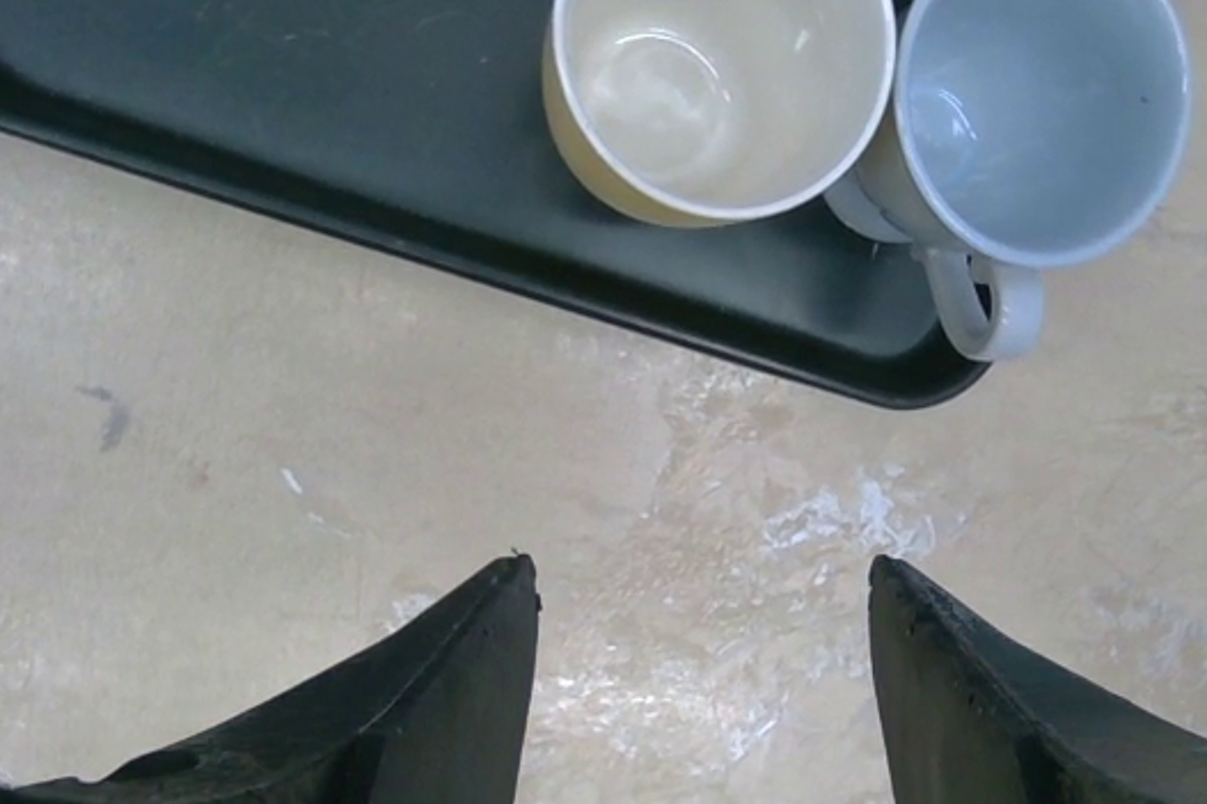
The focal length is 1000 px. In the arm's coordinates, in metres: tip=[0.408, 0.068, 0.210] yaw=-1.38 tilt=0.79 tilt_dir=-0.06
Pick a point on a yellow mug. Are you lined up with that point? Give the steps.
Yellow mug: at (722, 44)
Spot straight below the gripper: (563, 507)
Offset right in the image ≈ 0.045 m
Offset up in the image ≈ 0.145 m
Image right, in the arm's axes = (cos(yaw), sin(yaw)) = (cos(-1.38), sin(-1.38)) = (0.190, -0.982)
Image up, in the arm's axes = (-sin(yaw), cos(yaw)) = (0.982, 0.190)
Move = offset right × image right + offset up × image up = 0.045 × (0.190, -0.982) + 0.145 × (0.982, 0.190) = (0.151, -0.017) m
Goal = tip + move = (0.408, 0.068) + (0.151, -0.017) = (0.559, 0.051) m
Distance to move = √(0.151² + (-0.017)²) = 0.152 m
Lined up (within 0.02 m)? 0.152 ≥ 0.02, so no
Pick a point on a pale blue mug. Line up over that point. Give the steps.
Pale blue mug: at (1043, 90)
Spot straight below the gripper: (563, 507)
Offset right in the image ≈ 0.135 m
Offset up in the image ≈ 0.128 m
Image right, in the arm's axes = (cos(yaw), sin(yaw)) = (cos(-1.38), sin(-1.38)) = (0.190, -0.982)
Image up, in the arm's axes = (-sin(yaw), cos(yaw)) = (0.982, 0.190)
Move = offset right × image right + offset up × image up = 0.135 × (0.190, -0.982) + 0.128 × (0.982, 0.190) = (0.151, -0.108) m
Goal = tip + move = (0.408, 0.068) + (0.151, -0.108) = (0.559, -0.040) m
Distance to move = √(0.151² + (-0.108)²) = 0.186 m
Lined up before the move (within 0.02 m)? 0.186 ≥ 0.02, so no
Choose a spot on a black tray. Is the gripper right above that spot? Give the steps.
Black tray: at (179, 79)
Spot straight below the gripper: (563, 507)
Offset right in the image ≈ -0.112 m
Offset up in the image ≈ 0.130 m
Image right, in the arm's axes = (cos(yaw), sin(yaw)) = (cos(-1.38), sin(-1.38)) = (0.190, -0.982)
Image up, in the arm's axes = (-sin(yaw), cos(yaw)) = (0.982, 0.190)
Move = offset right × image right + offset up × image up = -0.112 × (0.190, -0.982) + 0.130 × (0.982, 0.190) = (0.106, 0.135) m
Goal = tip + move = (0.408, 0.068) + (0.106, 0.135) = (0.514, 0.203) m
Distance to move = √(0.106² + 0.135²) = 0.172 m
Lined up (within 0.02 m)? 0.172 ≥ 0.02, so no
